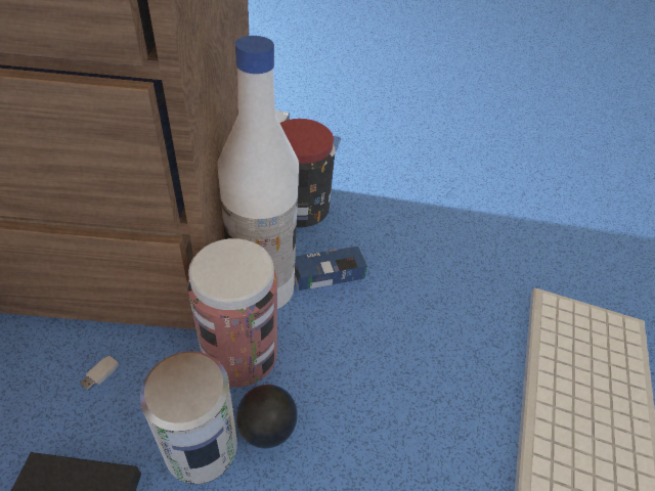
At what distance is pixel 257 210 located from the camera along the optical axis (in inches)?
18.16

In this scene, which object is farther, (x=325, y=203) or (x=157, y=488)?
(x=325, y=203)

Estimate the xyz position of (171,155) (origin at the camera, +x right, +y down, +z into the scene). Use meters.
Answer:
(-0.126, -0.072, 0.403)

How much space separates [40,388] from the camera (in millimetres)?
496

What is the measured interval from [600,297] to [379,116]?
0.466 metres

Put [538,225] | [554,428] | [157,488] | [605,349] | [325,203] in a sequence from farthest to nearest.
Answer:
[538,225] → [325,203] → [605,349] → [554,428] → [157,488]

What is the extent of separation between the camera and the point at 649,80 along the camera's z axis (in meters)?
1.064

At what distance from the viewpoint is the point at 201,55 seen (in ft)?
1.257

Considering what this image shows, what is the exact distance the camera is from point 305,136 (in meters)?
0.613

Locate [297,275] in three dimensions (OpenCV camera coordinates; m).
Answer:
(-0.036, 0.036, 0.593)

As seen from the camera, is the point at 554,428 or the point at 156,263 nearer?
the point at 156,263

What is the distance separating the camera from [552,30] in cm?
121.1

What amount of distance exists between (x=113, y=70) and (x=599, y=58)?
44.40 inches

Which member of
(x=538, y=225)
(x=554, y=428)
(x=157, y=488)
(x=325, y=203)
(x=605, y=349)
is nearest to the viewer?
(x=157, y=488)

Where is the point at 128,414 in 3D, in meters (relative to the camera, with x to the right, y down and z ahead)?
(-0.193, 0.164, 0.484)

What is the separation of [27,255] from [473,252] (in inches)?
20.43

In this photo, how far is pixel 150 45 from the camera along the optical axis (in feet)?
1.106

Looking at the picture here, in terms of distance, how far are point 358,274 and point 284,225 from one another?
0.158 metres

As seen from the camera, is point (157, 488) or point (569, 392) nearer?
point (157, 488)

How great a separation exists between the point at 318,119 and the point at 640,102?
2.142ft

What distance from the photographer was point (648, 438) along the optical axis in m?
0.491

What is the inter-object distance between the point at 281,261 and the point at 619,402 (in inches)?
14.90

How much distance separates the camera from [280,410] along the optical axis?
1.455 ft
